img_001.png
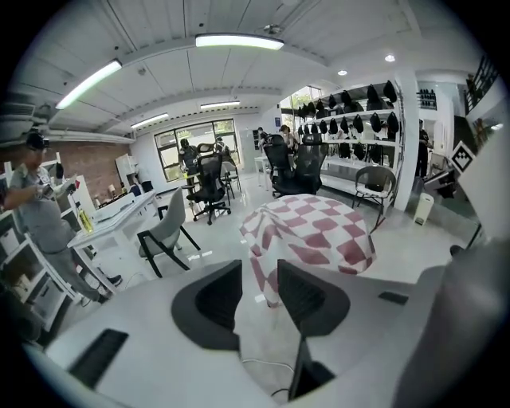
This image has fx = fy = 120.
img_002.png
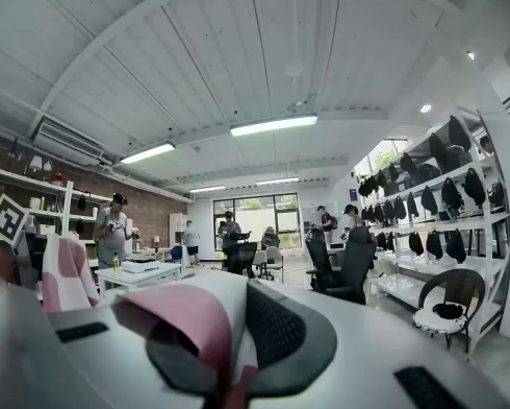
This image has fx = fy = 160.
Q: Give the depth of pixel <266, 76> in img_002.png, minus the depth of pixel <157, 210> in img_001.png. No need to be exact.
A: 0.5 metres
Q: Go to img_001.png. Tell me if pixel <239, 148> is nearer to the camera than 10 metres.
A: yes
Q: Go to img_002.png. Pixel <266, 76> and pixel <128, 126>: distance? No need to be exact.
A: about 2.3 metres
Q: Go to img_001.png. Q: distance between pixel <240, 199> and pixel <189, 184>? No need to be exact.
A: about 1.1 metres
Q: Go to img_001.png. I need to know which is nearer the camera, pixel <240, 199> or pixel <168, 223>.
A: pixel <168, 223>
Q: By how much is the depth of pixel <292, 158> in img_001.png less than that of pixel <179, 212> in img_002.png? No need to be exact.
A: 3.0 metres
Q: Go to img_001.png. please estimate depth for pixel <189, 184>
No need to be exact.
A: about 2.1 metres
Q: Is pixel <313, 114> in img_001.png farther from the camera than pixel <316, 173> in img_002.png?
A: no
